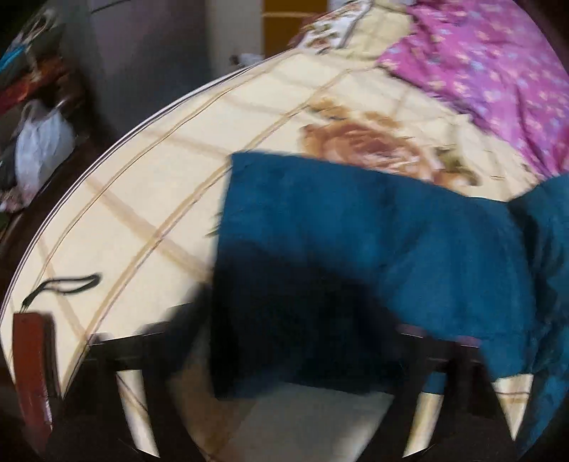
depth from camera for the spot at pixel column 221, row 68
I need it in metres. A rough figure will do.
1.07
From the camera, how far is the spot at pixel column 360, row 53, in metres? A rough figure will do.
0.43
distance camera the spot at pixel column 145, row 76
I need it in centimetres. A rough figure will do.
58
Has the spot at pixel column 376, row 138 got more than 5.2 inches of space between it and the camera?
yep
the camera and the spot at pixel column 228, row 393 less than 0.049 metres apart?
nope
